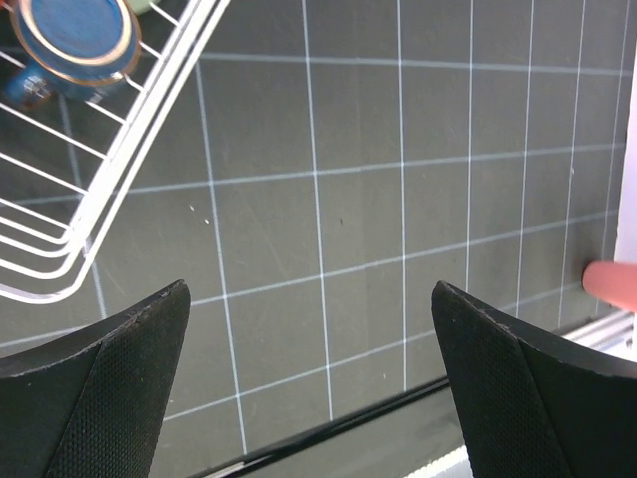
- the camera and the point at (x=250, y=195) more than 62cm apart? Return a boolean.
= false
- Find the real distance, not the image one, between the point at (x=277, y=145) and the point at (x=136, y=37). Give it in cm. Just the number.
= 16.5
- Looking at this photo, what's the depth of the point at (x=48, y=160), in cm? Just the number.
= 29.7
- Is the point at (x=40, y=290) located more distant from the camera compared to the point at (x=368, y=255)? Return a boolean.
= false
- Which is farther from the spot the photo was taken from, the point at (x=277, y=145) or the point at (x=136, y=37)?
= point at (x=277, y=145)
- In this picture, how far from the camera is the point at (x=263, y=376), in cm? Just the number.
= 41.0
